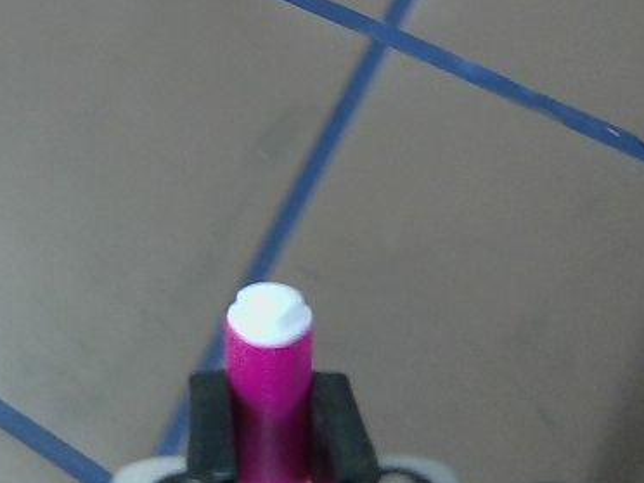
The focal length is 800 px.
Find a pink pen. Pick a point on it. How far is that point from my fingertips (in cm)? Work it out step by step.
Where the fingertips would meet: at (270, 432), depth ~ 16.0 cm
Pink pen: at (269, 319), depth ~ 14.3 cm
Ahead = object depth - fingertip depth = 14.3 - 16.0 = -1.7 cm
Right of the fingertips ~ -0.1 cm
Down from the fingertips ~ -2.6 cm
Straight-line distance = sqrt(ahead**2 + right**2 + down**2) = sqrt((-1.7)**2 + (-0.1)**2 + (-2.6)**2) = 3.1 cm
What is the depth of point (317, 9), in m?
0.392
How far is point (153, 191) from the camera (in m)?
0.375
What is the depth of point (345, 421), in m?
0.137
